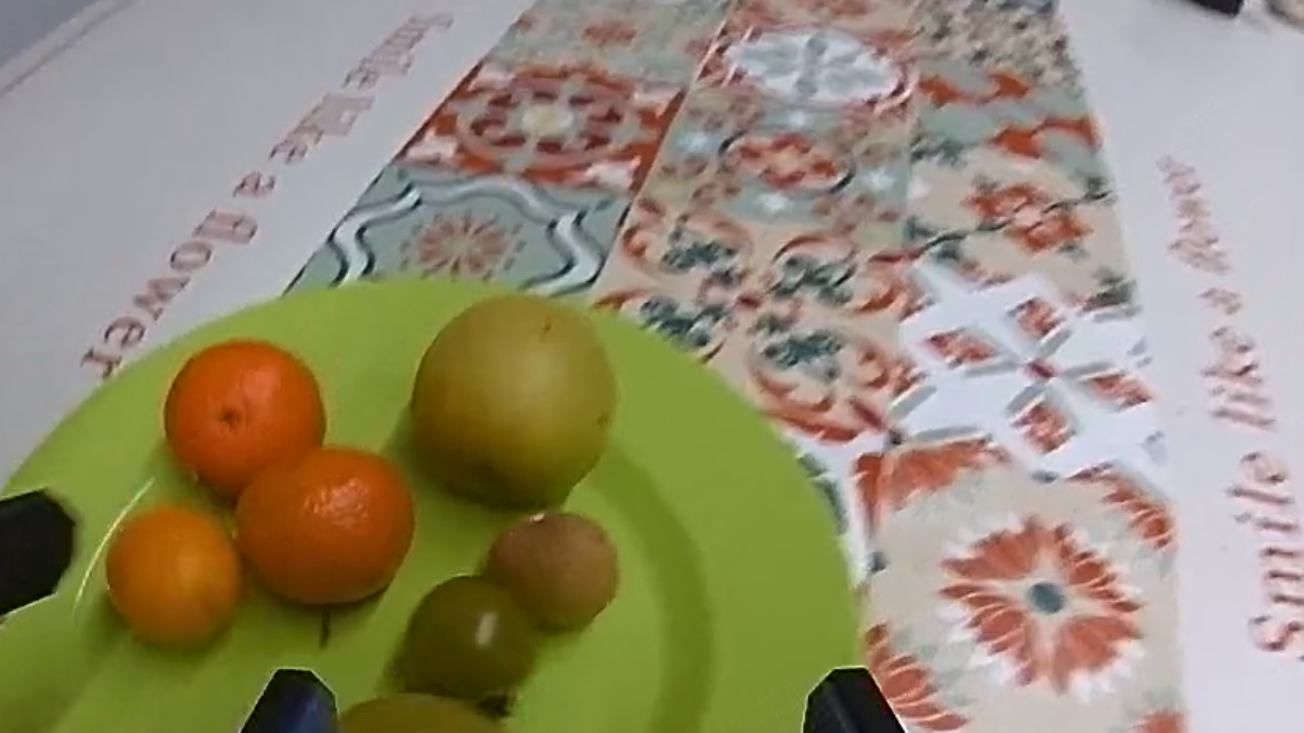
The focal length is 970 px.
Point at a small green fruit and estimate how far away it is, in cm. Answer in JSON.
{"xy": [468, 638], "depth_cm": 19.4}
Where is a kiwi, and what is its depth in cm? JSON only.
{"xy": [554, 568], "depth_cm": 20.7}
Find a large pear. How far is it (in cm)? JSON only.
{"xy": [515, 396], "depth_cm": 21.8}
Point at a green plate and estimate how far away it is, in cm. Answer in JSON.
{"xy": [715, 729], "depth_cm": 19.4}
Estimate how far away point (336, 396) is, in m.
0.27
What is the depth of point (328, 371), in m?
0.27
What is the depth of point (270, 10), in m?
0.49
